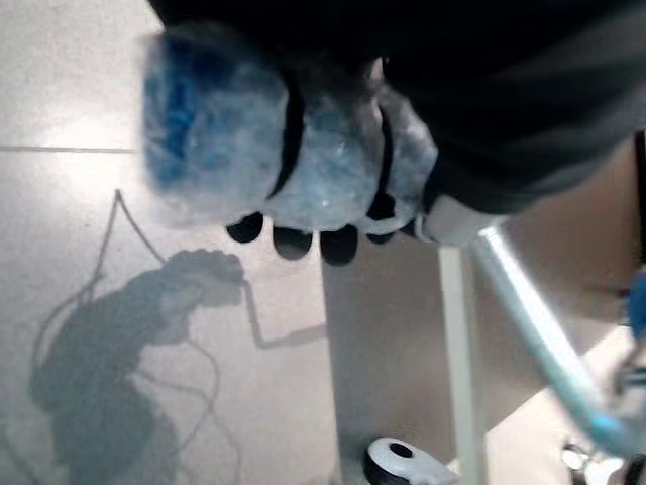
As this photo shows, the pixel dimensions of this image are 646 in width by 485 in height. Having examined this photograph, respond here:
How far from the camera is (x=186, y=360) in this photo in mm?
417

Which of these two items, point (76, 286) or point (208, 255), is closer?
point (76, 286)

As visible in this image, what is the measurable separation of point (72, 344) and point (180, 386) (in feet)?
0.433

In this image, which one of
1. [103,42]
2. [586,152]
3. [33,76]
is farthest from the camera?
[103,42]

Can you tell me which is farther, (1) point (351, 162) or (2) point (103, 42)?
(2) point (103, 42)

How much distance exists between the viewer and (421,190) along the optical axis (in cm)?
11.7

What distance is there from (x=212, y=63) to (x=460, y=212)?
0.089 meters

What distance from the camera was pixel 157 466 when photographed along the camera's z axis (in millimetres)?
399

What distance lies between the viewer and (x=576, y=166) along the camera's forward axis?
0.298ft

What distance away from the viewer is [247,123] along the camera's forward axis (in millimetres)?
97

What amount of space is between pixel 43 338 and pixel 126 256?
0.389 ft

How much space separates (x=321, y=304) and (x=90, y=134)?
0.382m

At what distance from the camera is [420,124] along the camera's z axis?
0.105 meters

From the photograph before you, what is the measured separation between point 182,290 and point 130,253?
0.246ft

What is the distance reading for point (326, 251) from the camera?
0.180m

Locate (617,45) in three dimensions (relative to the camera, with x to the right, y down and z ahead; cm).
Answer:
(5.9, -4.4, 6.3)

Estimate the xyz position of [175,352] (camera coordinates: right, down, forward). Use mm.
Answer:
(-201, 119, 410)

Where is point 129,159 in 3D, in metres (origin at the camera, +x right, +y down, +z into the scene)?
(-0.246, -0.125, 0.388)

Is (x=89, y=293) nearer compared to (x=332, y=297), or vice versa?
(x=89, y=293)

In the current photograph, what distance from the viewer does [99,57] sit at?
0.375m

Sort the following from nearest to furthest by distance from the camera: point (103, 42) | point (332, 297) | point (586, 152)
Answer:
point (586, 152) < point (103, 42) < point (332, 297)

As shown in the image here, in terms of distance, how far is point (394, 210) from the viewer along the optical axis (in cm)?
13.4

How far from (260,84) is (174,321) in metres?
0.388
